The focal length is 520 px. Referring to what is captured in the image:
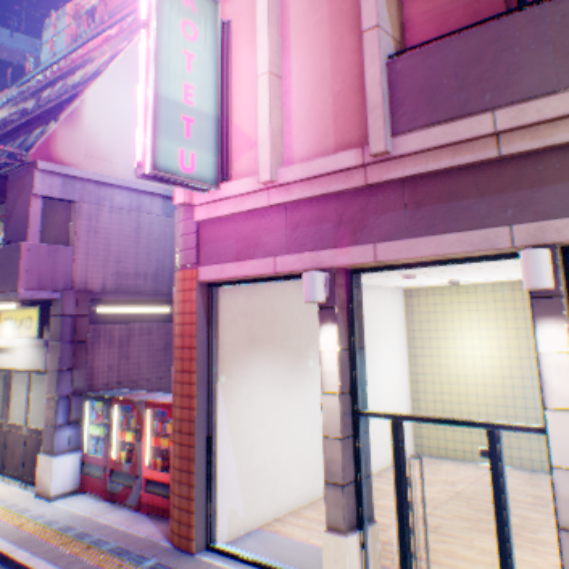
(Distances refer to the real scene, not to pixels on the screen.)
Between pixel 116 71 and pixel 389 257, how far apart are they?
10361 mm

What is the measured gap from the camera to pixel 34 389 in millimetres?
15573

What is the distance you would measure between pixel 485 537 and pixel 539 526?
112 cm

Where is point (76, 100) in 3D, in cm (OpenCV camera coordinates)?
(-567, -506, 1370)

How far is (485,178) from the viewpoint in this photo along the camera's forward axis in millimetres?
5885

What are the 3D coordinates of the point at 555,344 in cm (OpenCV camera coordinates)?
(284, 59, 545)

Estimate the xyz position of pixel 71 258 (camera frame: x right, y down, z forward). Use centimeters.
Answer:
(-499, -68, 1231)

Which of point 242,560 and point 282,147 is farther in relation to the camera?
point 242,560

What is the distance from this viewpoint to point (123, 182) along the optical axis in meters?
13.3

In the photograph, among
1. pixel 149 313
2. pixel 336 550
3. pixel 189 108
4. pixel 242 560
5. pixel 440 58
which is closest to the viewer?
pixel 440 58

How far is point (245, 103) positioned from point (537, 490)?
9667 mm

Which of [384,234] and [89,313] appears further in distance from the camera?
[89,313]

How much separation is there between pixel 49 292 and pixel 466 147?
9.72m

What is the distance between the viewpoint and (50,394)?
12.1 meters

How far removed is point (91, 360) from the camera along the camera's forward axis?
1259 centimetres

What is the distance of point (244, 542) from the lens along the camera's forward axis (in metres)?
9.13

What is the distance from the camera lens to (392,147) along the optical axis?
21.2 ft

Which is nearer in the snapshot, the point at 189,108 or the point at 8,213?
the point at 189,108

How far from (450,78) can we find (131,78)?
10420mm

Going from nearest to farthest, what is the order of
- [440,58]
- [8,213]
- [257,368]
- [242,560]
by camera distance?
[440,58]
[242,560]
[257,368]
[8,213]

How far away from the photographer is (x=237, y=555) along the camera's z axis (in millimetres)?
8486

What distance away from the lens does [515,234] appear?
5.67m

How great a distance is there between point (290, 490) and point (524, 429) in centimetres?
583
